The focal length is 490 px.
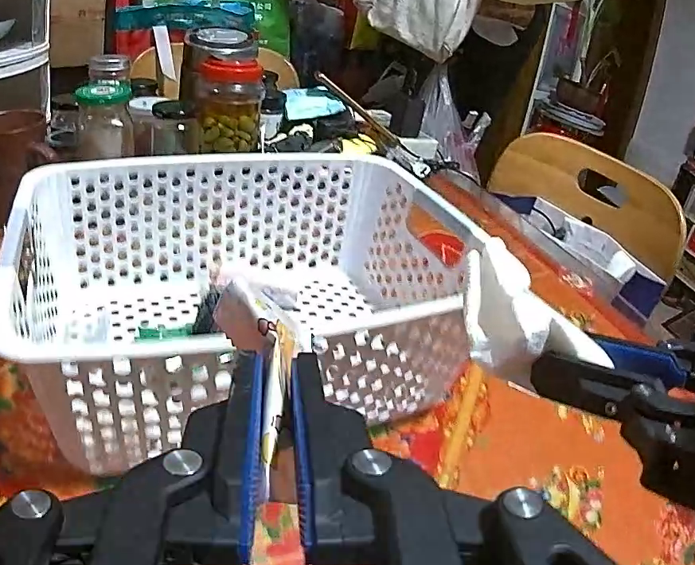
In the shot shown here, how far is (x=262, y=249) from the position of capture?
1.379ft

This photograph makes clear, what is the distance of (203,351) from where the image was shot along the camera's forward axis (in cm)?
19.8

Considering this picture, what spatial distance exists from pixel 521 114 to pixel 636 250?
59.49 inches

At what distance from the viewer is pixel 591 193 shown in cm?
82.9

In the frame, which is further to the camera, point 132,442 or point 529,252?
point 529,252

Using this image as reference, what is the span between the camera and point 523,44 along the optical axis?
3.593 feet

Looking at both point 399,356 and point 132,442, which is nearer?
point 132,442

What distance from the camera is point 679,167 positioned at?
7.997 ft

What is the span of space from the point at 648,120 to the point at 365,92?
7.883 ft

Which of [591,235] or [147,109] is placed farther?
[591,235]

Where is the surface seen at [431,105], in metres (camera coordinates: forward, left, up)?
(0.957, -0.182, 0.359)

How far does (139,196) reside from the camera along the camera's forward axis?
34.7 cm

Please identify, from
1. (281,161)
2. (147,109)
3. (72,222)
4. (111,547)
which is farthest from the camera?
(147,109)

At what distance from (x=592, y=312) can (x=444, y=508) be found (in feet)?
1.724

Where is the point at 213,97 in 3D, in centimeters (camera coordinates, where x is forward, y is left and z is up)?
(58.3, 16.9, 23.8)

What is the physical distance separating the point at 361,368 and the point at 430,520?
19.6cm

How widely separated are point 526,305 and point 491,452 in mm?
160

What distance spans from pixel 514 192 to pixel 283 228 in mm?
584

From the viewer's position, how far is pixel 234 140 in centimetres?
61.7

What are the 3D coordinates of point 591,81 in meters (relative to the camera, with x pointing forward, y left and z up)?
(1.960, -1.177, 0.895)

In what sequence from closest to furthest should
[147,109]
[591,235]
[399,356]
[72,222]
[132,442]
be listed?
[132,442] → [399,356] → [72,222] → [147,109] → [591,235]

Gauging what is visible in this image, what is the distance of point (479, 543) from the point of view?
68 millimetres

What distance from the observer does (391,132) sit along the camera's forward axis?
0.806m
